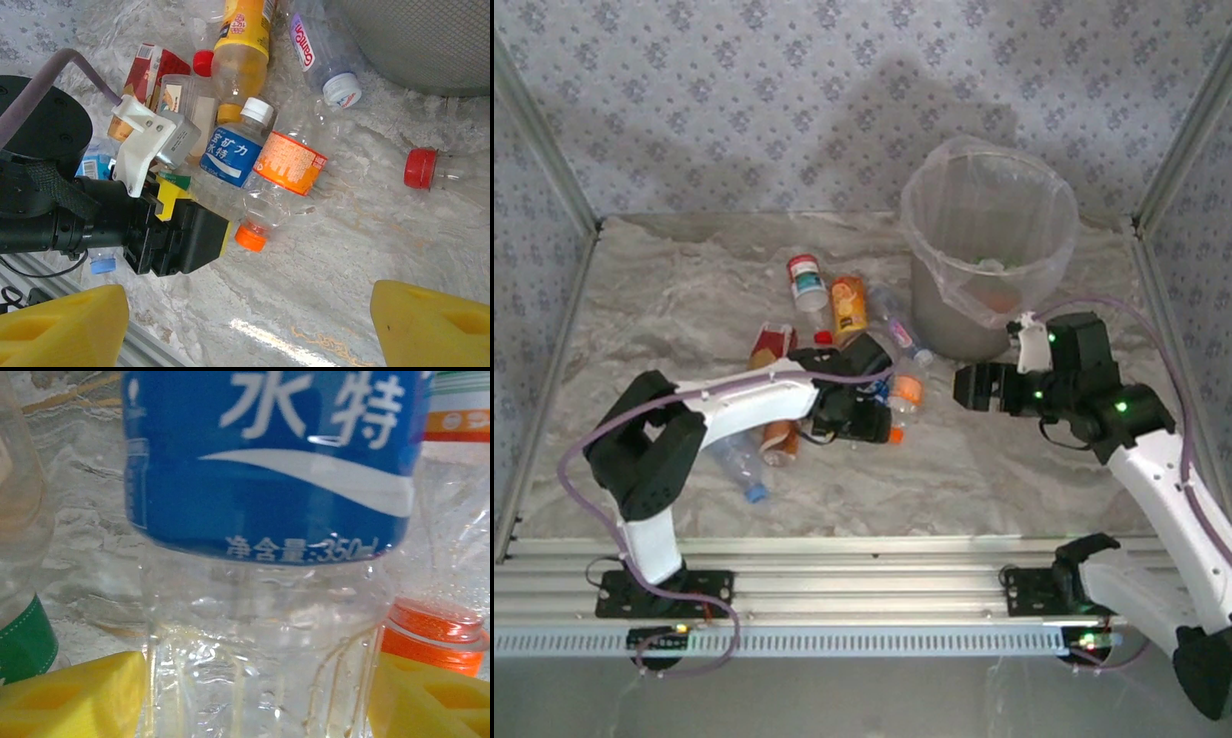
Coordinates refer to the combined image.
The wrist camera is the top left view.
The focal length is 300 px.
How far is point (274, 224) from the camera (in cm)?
27.8
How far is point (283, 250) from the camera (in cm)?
30.5
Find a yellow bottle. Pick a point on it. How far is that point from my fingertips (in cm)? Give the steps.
Where the fingertips would meet: pixel (249, 297), depth: about 9.3 cm
Yellow bottle: pixel (241, 39), depth: about 32.0 cm
Ahead = object depth - fingertip depth = 32.0 - 9.3 = 22.7 cm
Right of the fingertips: about -0.6 cm
Down from the fingertips: about -19.1 cm
Total distance = sqrt(ahead^2 + right^2 + down^2) = sqrt(22.7^2 + (-0.6)^2 + (-19.1)^2) = 29.7 cm
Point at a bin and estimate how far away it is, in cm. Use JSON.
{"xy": [429, 39], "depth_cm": 18.9}
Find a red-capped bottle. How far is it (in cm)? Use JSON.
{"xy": [421, 169], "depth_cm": 21.2}
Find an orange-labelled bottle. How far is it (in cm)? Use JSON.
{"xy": [291, 161], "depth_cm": 25.7}
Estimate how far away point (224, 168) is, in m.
0.289
